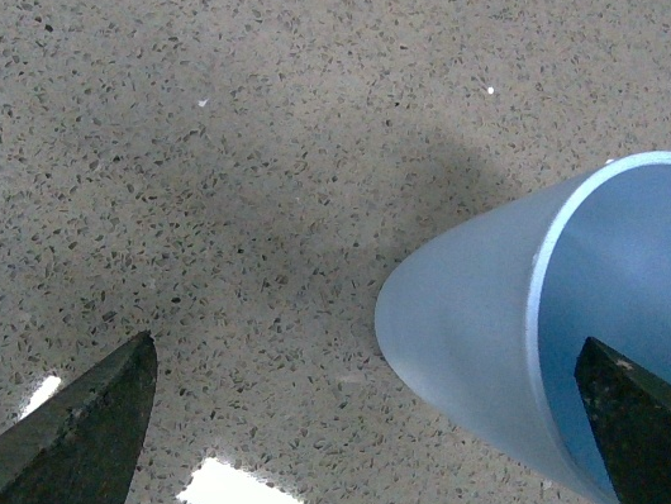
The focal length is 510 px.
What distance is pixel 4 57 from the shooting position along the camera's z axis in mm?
162

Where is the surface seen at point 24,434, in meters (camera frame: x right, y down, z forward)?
(-0.044, 0.026, 0.068)

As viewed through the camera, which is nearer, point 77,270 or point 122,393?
point 122,393

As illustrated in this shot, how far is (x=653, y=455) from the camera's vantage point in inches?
3.24

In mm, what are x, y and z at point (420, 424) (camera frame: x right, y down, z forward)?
(33, 68, 197)

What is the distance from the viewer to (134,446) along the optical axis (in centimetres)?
9.0

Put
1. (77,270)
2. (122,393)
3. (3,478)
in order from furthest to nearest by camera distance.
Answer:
(77,270)
(122,393)
(3,478)

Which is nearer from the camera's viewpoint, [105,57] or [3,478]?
[3,478]

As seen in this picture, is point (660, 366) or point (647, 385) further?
point (660, 366)

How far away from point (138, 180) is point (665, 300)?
166 mm

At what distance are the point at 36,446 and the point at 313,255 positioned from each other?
13.1cm

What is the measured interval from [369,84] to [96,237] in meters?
0.120

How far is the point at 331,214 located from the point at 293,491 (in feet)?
0.336

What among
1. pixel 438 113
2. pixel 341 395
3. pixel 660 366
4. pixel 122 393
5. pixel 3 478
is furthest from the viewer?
pixel 438 113

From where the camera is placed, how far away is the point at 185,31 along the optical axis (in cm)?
18.4

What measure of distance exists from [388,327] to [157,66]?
123 millimetres

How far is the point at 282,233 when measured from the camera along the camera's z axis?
0.613 ft

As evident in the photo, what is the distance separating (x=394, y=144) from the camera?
0.207m

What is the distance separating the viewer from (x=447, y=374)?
0.125 m

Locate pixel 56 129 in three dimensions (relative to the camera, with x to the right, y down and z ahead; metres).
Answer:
(-0.093, -0.041, 0.165)

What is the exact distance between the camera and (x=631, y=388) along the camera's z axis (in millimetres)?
87

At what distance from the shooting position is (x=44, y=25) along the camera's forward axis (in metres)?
0.168

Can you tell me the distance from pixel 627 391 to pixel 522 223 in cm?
3.7
